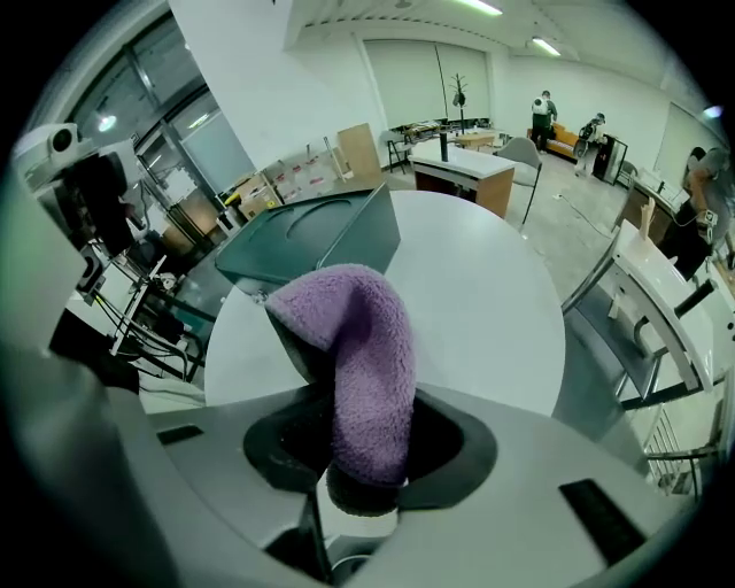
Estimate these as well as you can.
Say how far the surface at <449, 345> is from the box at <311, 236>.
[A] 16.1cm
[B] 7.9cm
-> [A] 16.1cm
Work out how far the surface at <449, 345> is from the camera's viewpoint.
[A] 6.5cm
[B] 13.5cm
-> [B] 13.5cm
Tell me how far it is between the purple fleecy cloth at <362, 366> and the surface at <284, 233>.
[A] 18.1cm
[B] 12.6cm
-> [A] 18.1cm
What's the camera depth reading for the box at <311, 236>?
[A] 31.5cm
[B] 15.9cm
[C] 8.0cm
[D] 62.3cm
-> [B] 15.9cm
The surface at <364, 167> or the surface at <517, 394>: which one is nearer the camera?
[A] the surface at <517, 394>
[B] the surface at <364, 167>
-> [A] the surface at <517, 394>
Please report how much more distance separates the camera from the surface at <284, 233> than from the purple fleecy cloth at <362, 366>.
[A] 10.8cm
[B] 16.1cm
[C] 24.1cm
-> [A] 10.8cm
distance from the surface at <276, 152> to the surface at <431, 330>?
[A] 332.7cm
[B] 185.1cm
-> [A] 332.7cm
